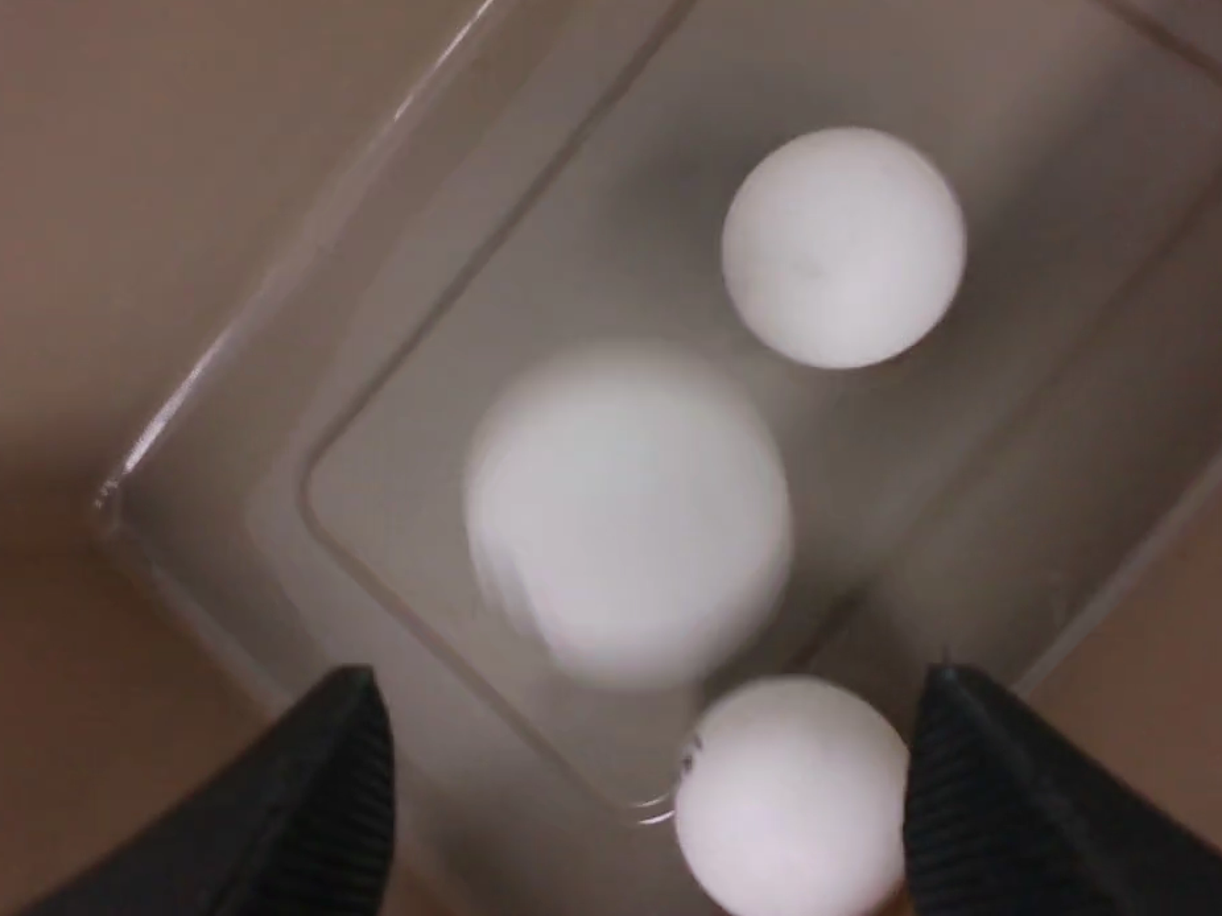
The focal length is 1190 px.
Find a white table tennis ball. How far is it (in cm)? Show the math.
Pixel: (842, 231)
Opposite edges: (756, 335), (929, 162)
Span in the image = √((929 - 756)² + (335 - 162)²) = 245 px
Actual span ≈ 4.1 cm
Distance from the camera = focal length · actual span / span in the image = 1190 · 4.1 / 245 = 19.9 cm
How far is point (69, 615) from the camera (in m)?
0.231
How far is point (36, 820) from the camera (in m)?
0.186
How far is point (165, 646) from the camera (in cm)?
24.2
